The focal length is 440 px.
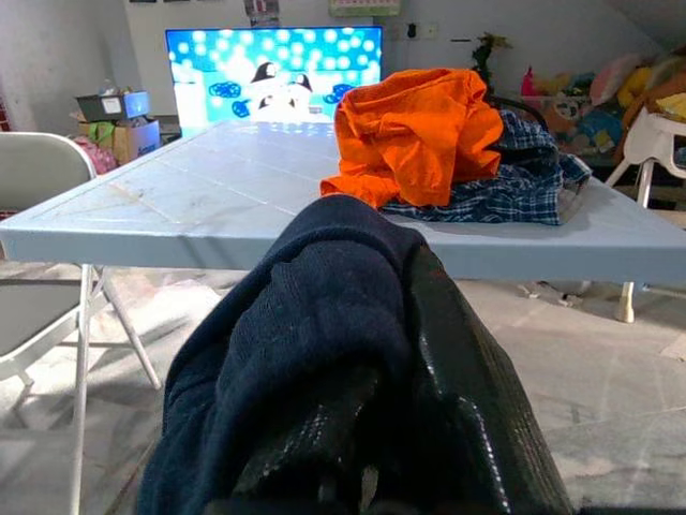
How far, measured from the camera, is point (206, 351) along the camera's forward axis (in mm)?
91

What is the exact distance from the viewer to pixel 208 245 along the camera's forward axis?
492mm

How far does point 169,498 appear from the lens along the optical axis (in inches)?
2.87

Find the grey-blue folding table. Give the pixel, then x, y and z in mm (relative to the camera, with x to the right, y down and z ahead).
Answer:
(203, 199), at (-182, -70, 580)

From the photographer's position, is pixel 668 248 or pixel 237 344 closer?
pixel 237 344

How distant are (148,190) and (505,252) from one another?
485 mm

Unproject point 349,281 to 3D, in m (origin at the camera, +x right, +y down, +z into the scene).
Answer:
(0.001, 0.004, 0.067)

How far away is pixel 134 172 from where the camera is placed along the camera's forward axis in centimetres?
72.6

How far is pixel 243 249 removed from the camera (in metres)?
0.49

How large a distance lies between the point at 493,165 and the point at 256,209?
281 mm

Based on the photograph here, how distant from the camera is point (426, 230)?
47.7cm

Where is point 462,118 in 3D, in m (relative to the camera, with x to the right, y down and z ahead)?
(0.130, -0.143, 0.470)

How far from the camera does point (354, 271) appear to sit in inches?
2.70

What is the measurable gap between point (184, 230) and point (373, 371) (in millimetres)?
468

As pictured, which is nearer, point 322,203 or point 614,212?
point 322,203

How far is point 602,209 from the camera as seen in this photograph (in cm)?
50.6

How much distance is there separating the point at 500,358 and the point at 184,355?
6.5 cm

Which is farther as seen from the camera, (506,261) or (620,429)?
(620,429)
